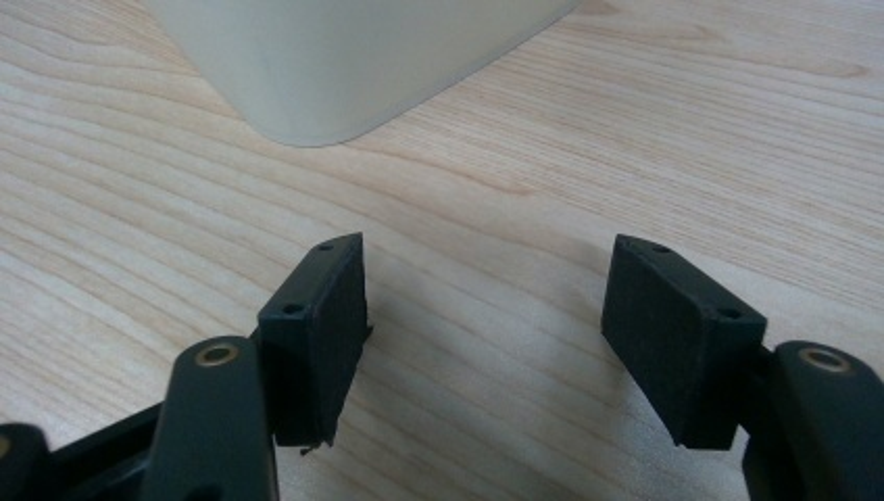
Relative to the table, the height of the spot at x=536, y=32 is 0.000 meters.
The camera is 0.104 meters above the table.
